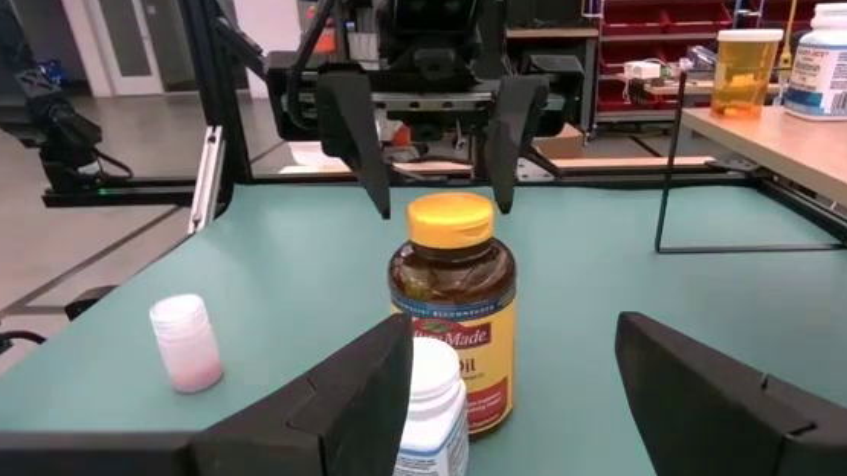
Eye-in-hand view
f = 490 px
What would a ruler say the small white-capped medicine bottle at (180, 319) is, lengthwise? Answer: ~2.6 inches.
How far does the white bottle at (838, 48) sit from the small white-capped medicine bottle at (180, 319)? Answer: ~19.2 inches.
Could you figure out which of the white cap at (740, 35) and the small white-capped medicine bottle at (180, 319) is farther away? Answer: The white cap.
